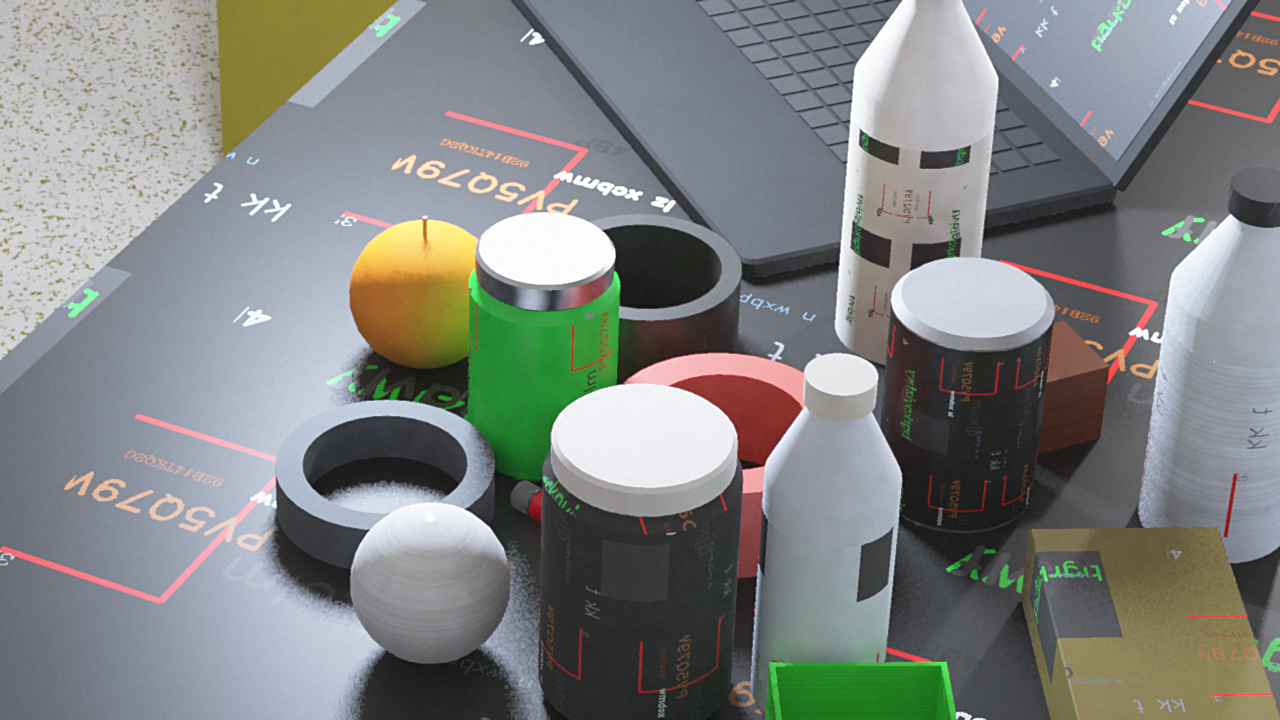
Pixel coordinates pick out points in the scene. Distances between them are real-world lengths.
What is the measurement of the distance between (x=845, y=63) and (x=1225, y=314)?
0.462m

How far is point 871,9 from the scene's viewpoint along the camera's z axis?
200.1 cm

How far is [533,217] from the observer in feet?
5.314

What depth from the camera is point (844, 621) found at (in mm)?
1465

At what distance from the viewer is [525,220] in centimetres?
161.7

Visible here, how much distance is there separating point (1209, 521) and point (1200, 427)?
0.051m

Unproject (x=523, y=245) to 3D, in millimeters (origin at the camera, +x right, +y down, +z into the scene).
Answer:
(-53, -52, 1600)

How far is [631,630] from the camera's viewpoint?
57.05 inches

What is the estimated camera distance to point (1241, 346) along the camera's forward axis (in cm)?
153.7

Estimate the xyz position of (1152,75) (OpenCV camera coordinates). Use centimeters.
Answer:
(27.2, -15.1, 185.6)

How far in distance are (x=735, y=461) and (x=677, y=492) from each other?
38 mm

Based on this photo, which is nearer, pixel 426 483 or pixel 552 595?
pixel 552 595

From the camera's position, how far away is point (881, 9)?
200.2cm

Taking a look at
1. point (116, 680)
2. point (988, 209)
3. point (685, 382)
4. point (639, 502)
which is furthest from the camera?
point (988, 209)

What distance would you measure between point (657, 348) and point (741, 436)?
6.3cm

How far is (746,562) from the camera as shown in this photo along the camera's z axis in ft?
5.183

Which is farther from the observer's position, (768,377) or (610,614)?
(768,377)
